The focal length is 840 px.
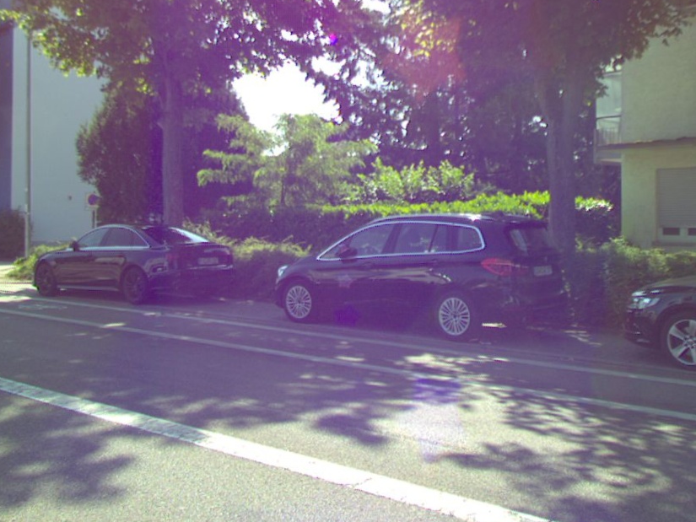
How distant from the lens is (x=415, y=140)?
36.9 meters

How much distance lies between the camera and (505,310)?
34.1ft

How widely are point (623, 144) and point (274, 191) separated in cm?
943

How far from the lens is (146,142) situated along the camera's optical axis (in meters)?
24.8

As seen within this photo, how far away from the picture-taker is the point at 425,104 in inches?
1353

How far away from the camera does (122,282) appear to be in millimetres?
15431

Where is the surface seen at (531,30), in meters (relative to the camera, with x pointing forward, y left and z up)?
(12.71, -2.82, 3.43)

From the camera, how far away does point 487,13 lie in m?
12.3

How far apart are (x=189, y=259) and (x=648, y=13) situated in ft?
27.8

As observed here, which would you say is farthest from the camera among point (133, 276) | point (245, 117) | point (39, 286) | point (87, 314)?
point (245, 117)

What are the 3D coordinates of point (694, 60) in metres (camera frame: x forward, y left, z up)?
(19.23, -7.98, 4.50)

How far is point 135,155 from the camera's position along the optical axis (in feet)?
80.8

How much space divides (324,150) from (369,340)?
12.7 m

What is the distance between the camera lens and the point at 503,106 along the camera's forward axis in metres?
33.9

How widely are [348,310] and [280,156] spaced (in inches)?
514

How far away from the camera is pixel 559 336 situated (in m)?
11.2

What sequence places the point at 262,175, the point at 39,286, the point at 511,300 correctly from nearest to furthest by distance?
the point at 511,300
the point at 39,286
the point at 262,175

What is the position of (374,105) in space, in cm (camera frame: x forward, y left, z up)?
(3553, -114, 643)

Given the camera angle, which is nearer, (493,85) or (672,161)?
(672,161)

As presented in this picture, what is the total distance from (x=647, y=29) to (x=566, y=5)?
195 centimetres

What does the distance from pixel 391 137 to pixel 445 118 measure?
217 inches

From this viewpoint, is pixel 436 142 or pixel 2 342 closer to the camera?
pixel 2 342
